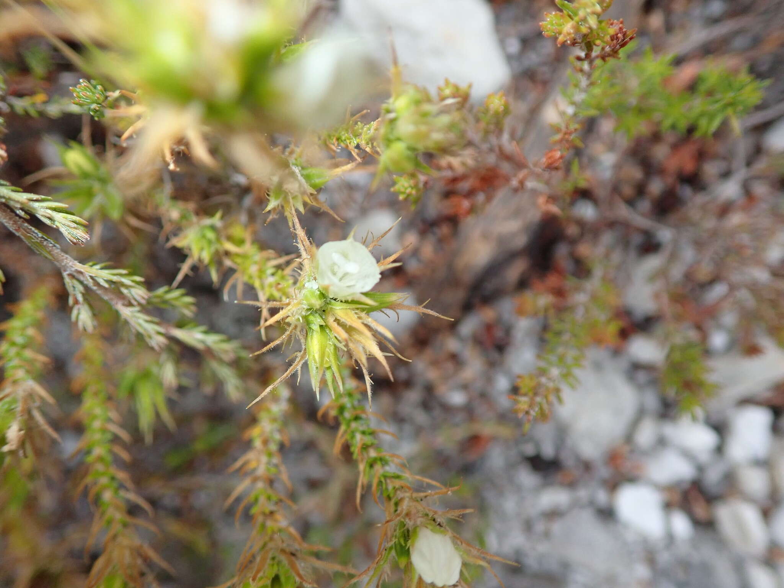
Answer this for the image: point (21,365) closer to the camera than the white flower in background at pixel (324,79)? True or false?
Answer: False
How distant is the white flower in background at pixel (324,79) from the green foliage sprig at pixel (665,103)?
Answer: About 9.1cm
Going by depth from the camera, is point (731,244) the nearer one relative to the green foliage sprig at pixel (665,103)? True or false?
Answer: False
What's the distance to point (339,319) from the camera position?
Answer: About 6.5cm
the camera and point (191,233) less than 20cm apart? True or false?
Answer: True
